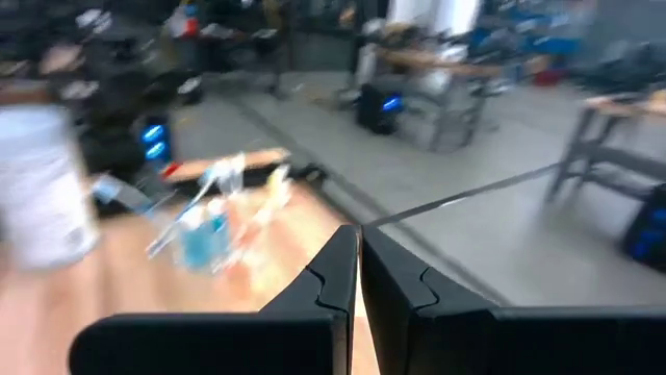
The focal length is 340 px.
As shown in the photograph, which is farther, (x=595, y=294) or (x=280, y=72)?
(x=280, y=72)

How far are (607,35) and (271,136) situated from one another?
5.206 metres

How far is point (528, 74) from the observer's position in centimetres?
562.7

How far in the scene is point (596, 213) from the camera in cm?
261.8

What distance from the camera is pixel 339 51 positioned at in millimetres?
5495

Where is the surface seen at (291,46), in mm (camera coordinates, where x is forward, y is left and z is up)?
(5259, 608, 2137)

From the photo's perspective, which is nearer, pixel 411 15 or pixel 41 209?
pixel 41 209

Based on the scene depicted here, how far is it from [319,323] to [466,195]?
2895mm

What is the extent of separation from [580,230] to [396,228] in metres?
1.355

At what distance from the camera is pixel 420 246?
2.063 metres

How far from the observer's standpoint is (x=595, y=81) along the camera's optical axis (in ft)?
16.943

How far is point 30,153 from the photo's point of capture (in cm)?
42.8

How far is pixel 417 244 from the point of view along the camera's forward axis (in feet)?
6.827

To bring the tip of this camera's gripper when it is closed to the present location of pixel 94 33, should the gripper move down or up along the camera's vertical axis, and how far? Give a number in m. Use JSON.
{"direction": "up", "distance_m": 0.221}

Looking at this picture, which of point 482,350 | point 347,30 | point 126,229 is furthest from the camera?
point 347,30

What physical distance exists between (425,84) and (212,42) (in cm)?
280.3

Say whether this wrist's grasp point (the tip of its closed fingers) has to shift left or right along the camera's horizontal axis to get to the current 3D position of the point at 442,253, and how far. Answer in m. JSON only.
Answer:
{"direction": "right", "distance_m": 0.657}

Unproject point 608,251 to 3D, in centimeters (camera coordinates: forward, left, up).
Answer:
(219.9, -181.9, -44.3)

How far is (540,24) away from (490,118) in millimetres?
1904

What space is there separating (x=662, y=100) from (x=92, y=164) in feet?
11.047

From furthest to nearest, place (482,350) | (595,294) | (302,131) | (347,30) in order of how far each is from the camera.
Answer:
(347,30), (302,131), (595,294), (482,350)

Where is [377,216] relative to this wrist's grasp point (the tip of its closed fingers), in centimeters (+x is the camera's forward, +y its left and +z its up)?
(220.3, -30.4, -20.0)

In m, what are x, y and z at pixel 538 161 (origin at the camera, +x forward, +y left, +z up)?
(3.466, -2.138, 0.226)

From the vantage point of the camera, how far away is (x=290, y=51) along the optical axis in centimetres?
531.0

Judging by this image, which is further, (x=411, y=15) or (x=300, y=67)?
(x=300, y=67)

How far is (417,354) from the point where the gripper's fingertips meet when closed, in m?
0.050

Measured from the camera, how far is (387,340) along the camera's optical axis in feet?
0.261
